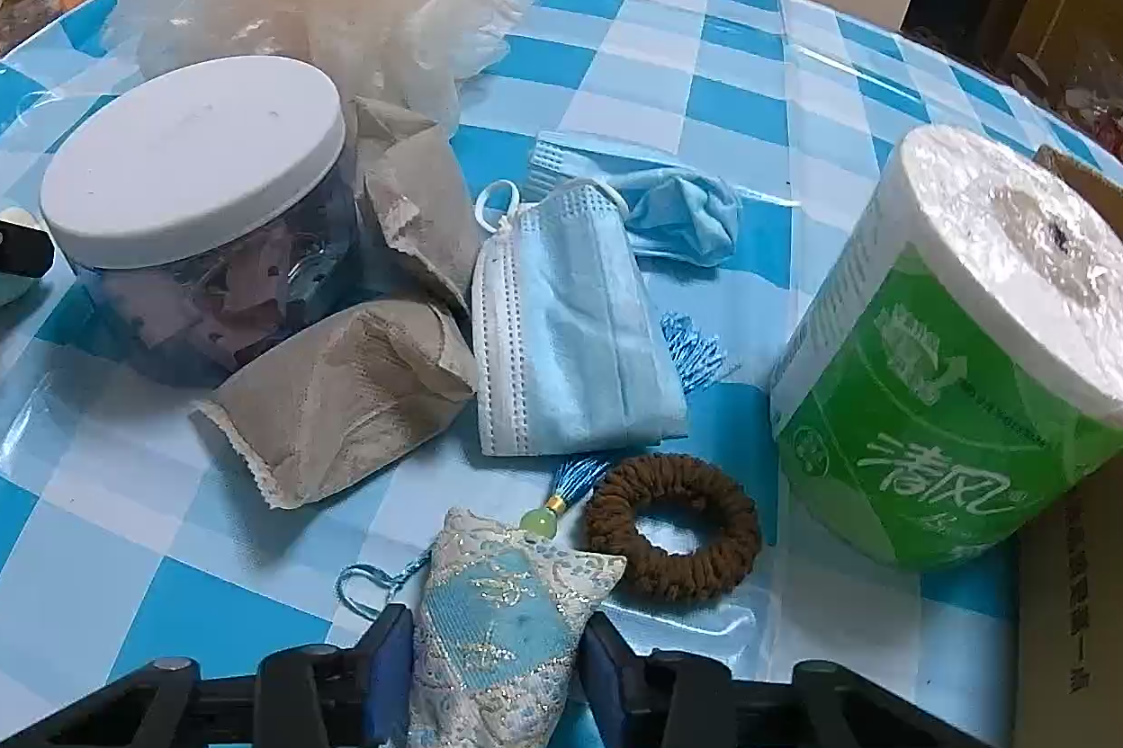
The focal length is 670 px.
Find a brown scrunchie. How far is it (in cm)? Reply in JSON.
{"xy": [647, 479], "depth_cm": 17.6}
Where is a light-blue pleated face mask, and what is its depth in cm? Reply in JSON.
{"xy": [577, 369], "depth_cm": 18.4}
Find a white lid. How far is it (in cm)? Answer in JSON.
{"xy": [207, 150], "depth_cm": 15.9}
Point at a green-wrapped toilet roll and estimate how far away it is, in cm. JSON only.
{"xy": [982, 345], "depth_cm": 11.1}
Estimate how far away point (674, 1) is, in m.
0.377
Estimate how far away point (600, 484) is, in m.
0.178
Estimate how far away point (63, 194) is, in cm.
15.2
